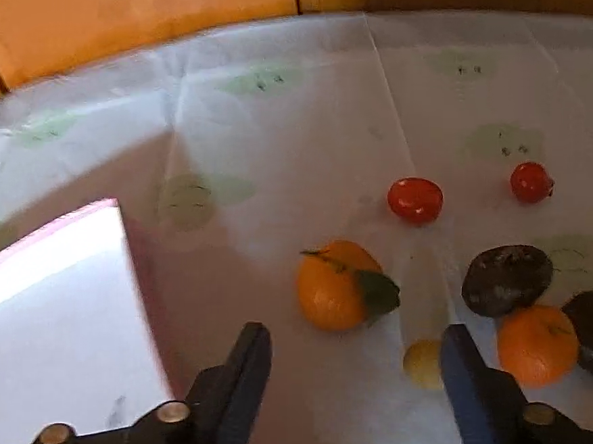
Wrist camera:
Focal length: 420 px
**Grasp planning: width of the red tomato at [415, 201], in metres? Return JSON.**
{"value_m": 0.030}

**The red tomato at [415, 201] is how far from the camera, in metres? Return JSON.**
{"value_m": 0.222}

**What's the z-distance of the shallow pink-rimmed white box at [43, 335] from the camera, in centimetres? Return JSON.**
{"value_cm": 18.4}

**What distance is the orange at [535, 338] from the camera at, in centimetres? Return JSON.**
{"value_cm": 16.5}

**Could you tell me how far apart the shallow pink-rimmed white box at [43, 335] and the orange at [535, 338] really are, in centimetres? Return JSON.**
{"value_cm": 26.0}

